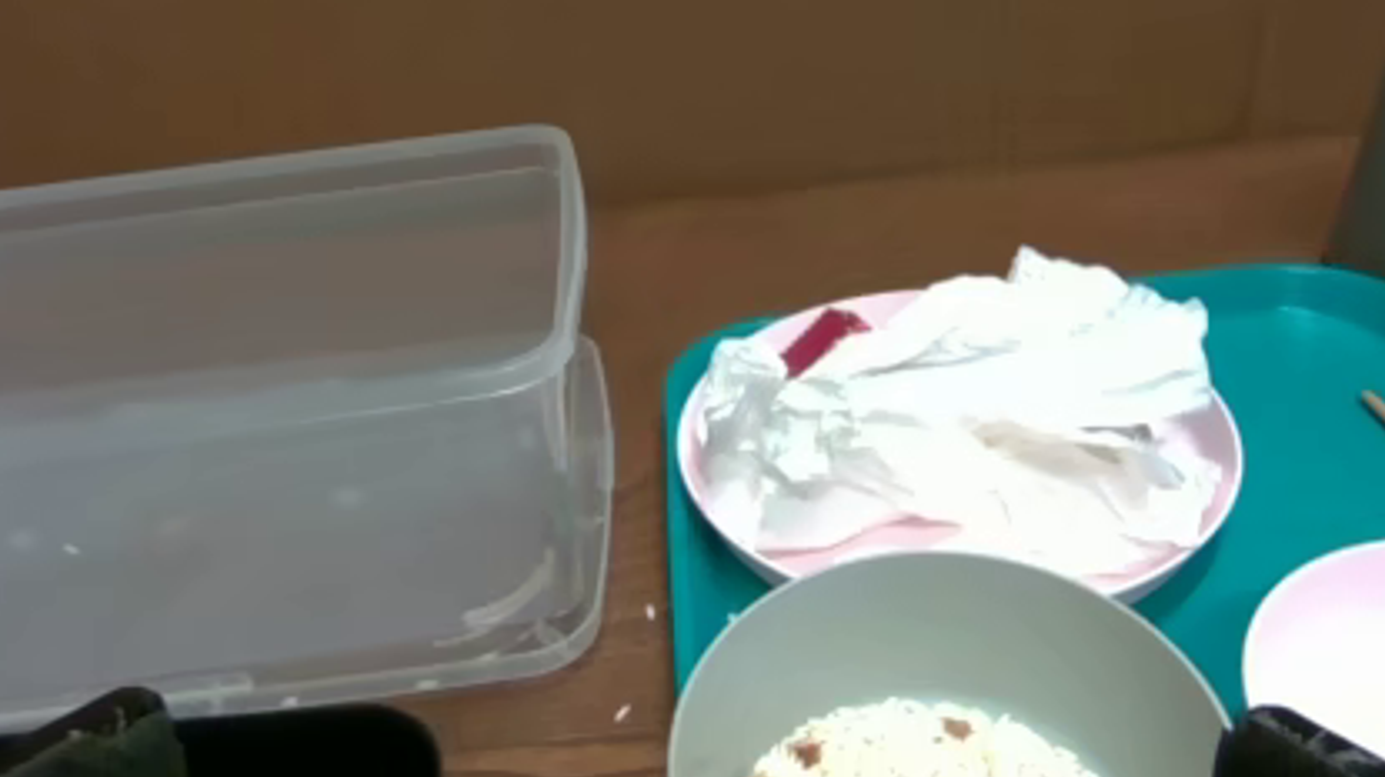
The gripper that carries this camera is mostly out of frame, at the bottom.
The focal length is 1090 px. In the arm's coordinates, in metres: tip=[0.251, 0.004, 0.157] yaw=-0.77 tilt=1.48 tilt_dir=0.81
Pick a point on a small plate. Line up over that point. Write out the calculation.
Small plate: pixel (1209, 428)
Where the gripper would land: below the picture
Gap right in the picture ≈ 0.160 m
Gap up in the picture ≈ 0.239 m
Picture right, in the arm's axes = (cos(yaw), sin(yaw)) = (cos(-0.77), sin(-0.77)) = (0.718, -0.696)
Picture up, in the arm's axes = (-sin(yaw), cos(yaw)) = (0.696, 0.718)
Move = gap right × picture right + gap up × picture up = 0.160 × (0.718, -0.696) + 0.239 × (0.696, 0.718) = (0.281, 0.060) m
Goal = tip + move = (0.251, 0.004) + (0.281, 0.060) = (0.532, 0.064) m
Distance to move = √(0.281² + 0.060²) = 0.287 m
Lined up already (within 0.02 m)? 0.287 ≥ 0.02, so no
